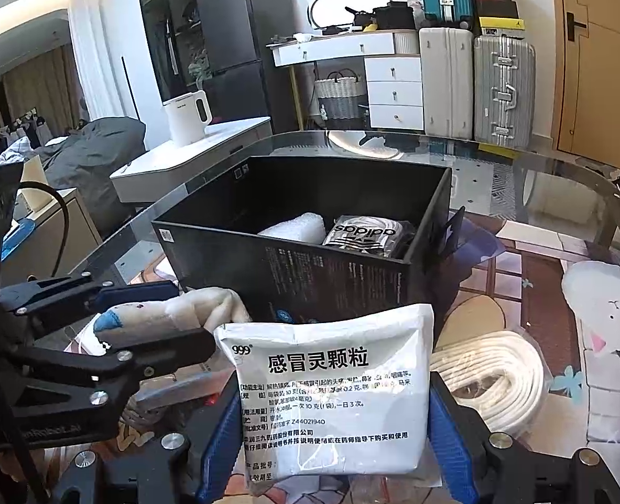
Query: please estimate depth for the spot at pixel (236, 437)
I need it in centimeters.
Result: 8.9
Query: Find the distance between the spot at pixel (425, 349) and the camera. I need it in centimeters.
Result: 10.1
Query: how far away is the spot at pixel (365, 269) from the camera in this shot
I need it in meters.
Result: 0.136
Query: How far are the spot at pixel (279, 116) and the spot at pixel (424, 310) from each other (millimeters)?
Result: 2391
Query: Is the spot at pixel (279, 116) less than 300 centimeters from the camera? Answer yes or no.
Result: Yes
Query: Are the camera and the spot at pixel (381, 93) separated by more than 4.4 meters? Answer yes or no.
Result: No
